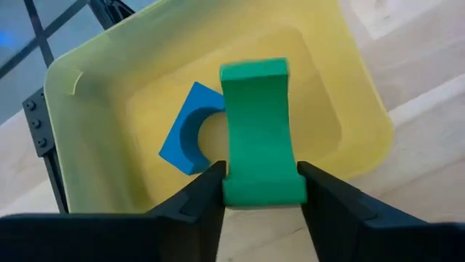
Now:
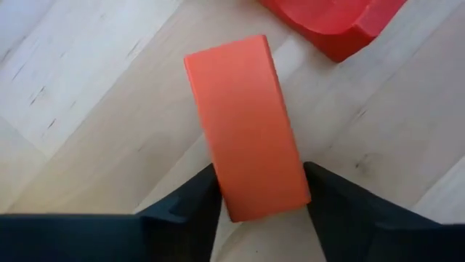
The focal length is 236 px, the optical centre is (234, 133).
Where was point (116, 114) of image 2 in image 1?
[440, 24]
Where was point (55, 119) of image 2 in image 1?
[391, 20]
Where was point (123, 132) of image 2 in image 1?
[442, 37]
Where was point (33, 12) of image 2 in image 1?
out of view
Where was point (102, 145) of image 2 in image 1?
[421, 42]
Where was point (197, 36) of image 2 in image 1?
out of view
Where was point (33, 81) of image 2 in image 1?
out of view
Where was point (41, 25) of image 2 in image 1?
out of view
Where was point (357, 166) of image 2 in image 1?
out of view
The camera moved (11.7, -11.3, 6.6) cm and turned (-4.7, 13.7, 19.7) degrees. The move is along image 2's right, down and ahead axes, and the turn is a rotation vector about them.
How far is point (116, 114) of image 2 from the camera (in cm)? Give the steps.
In image 1: (440, 24)
Lens distortion: small
With the camera's turn undone = (440, 24) rotated by (4.7, -13.7, -19.7) degrees = (320, -32)
Shift in x = 320 − 116 = 204 px
Pixels from centre = 320 − 234 = 86 px
Depth = (focal length × move right − pixels from centre × move ahead) ÷ shift = (236 × 11.7 − 86 × 6.6) ÷ 204 = (2761.2 − 567.6) ÷ 204 = 2193.6 ÷ 204 = 10.8 cm
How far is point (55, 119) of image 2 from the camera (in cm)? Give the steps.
In image 1: (391, 20)
Lens distortion: small
With the camera's turn undone = (391, 20) rotated by (4.7, -13.7, -19.7) degrees = (280, -27)
Shift in x = 280 − 55 = 225 px
Pixels from centre = 280 − 234 = 46 px
Depth = (focal length × move right − pixels from centre × move ahead) ÷ shift = (236 × 11.7 − 46 × 6.6) ÷ 225 = (2761.2 − 303.6) ÷ 225 = 2457.6 ÷ 225 = 10.9 cm
